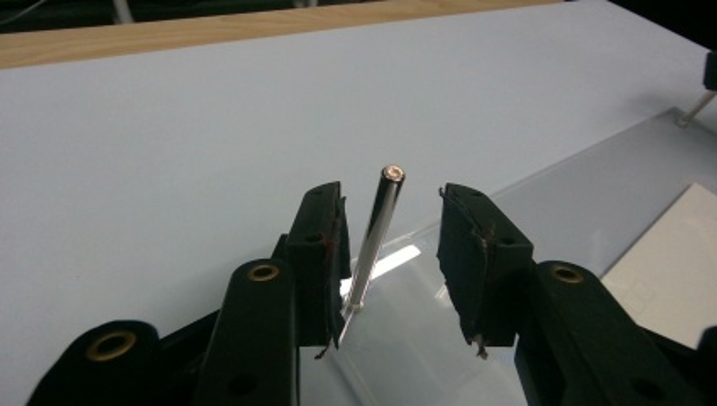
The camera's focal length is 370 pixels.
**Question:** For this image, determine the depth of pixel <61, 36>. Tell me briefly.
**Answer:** The estimated depth of pixel <61, 36> from the camera is 258 mm.

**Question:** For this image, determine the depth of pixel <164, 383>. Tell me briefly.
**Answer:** The estimated depth of pixel <164, 383> from the camera is 58 mm.

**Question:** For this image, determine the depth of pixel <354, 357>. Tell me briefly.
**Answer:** The estimated depth of pixel <354, 357> from the camera is 129 mm.

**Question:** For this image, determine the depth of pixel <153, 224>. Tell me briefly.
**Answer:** The estimated depth of pixel <153, 224> from the camera is 150 mm.

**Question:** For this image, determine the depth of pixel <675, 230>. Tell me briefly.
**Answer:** The estimated depth of pixel <675, 230> from the camera is 205 mm.

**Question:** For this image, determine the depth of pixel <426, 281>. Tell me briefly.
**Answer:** The estimated depth of pixel <426, 281> from the camera is 155 mm.

